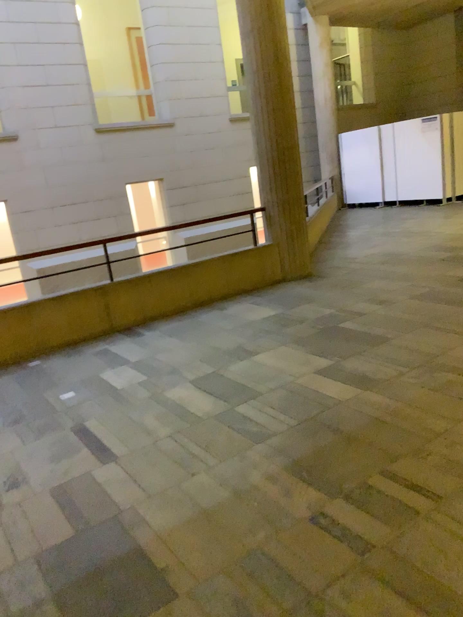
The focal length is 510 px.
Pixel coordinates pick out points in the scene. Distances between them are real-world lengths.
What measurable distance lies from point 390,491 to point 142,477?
3.82 feet

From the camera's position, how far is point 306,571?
1.79 meters

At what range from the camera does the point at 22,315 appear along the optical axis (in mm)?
4738

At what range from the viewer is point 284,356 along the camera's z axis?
3848mm

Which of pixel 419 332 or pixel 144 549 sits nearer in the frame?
pixel 144 549

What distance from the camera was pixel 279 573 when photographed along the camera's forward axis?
5.90 feet

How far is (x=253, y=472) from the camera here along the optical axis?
96.0 inches

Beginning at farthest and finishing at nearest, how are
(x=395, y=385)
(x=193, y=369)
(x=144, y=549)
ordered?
(x=193, y=369) > (x=395, y=385) > (x=144, y=549)

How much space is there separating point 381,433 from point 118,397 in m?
1.80

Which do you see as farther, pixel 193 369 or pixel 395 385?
pixel 193 369

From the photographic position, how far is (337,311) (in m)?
4.75

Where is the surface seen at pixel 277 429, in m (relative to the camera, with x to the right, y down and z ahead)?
(0.26, 0.70, 2.81)

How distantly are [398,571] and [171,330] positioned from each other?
346cm

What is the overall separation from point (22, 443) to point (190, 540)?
1497 mm

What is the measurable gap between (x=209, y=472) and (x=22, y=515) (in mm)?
881

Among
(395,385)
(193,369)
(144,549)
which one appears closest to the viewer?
(144,549)

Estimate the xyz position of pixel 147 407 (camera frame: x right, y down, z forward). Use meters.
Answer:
(-0.54, 0.68, 3.32)

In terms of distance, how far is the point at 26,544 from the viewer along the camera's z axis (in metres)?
2.15

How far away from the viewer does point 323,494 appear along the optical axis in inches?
86.6

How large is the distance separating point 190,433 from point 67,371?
173 cm

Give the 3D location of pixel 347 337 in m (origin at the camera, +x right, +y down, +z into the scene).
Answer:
(0.92, 0.28, 4.06)

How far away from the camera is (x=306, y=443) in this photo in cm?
262

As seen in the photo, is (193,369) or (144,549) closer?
(144,549)
